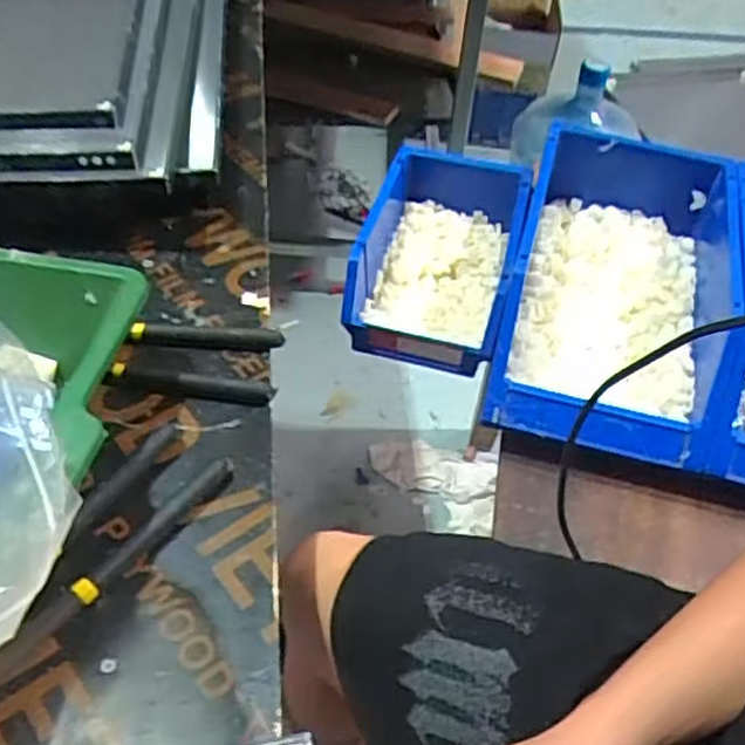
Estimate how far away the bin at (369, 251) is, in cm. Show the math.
Opposite edges: (457, 154), (408, 363)
Actual span ≈ 22.0 cm
Span in pixels = √((457 − 408)² + (363 − 154)²) = 215 px
Focal length ≈ 800 px
Distance from the camera = focal length × actual span ÷ span in pixels = 800 × 22.0 ÷ 215 = 81.9 cm
